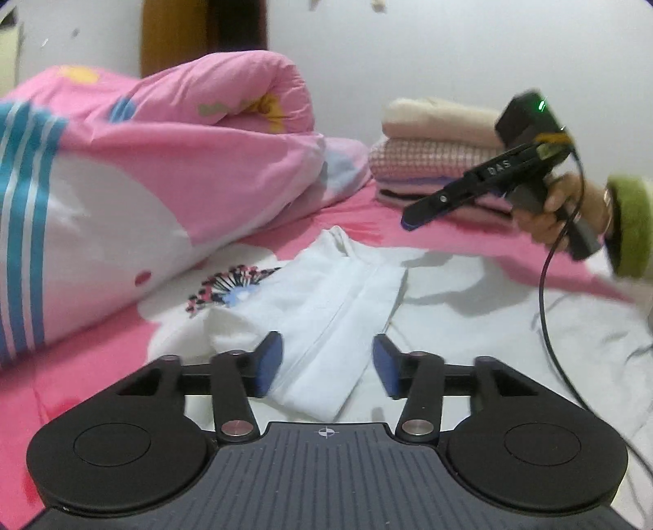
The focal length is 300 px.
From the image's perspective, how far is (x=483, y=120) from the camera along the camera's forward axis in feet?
1.218

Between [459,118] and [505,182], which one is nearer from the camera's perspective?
[505,182]

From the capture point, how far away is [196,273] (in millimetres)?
349

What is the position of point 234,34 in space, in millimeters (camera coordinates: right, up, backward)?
(-701, 1757, -1716)

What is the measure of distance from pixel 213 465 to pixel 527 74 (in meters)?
1.498

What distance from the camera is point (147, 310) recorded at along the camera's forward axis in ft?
0.926

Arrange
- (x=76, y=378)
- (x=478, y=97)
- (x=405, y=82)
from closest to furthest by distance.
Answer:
(x=76, y=378) → (x=478, y=97) → (x=405, y=82)

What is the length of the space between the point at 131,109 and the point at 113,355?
1.056 feet

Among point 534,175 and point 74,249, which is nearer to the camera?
point 74,249

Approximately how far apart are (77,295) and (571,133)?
5.174 feet

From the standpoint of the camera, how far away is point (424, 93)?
47.93 inches

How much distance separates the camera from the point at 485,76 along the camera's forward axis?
1018 mm

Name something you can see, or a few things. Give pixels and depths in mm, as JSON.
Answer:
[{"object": "folded white garment", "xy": [339, 326], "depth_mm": 253}, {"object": "pink bedsheet", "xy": [82, 367], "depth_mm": 202}]

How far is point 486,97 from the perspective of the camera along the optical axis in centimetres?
106.3

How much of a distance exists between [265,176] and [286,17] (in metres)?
1.780

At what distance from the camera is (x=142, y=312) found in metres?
0.281

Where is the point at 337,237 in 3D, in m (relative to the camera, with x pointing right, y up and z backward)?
(0.013, 0.041, -0.396)

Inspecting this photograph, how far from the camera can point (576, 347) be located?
191 millimetres
